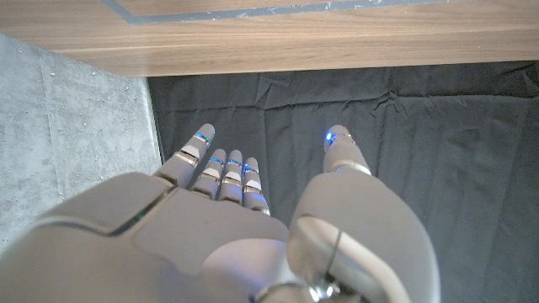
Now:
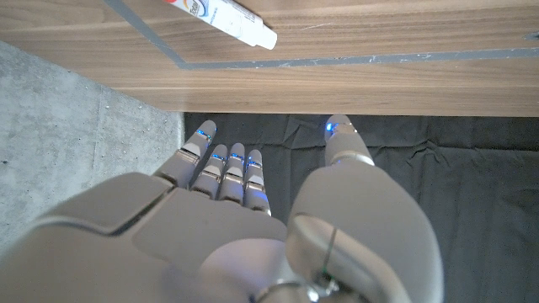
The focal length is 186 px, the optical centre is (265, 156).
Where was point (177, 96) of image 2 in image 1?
[133, 57]
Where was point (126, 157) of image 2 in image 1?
[89, 130]
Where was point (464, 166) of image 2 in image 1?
[419, 113]
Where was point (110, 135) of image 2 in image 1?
[64, 106]
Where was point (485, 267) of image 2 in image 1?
[430, 197]
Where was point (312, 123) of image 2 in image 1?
[283, 81]
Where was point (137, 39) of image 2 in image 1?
out of view
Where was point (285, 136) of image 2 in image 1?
[257, 97]
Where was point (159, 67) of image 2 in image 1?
[104, 22]
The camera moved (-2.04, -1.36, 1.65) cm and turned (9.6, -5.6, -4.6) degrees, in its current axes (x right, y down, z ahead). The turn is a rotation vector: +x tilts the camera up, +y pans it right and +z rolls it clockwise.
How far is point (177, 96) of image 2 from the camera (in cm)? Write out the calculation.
Match in image 1: (133, 57)
Lens distortion: small, but non-square pixels can throw off triangulation
Depth ≈ 42.8 cm
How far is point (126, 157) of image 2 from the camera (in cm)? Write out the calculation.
Match in image 1: (89, 130)
Lens distortion: small
Corrected for the turn = (89, 130) rotated by (-9.6, 5.6, 4.6) degrees = (124, 150)
Parallax in y = 150 − 157 = -7 px, too small to triangulate
Depth ≈ 46.3 cm
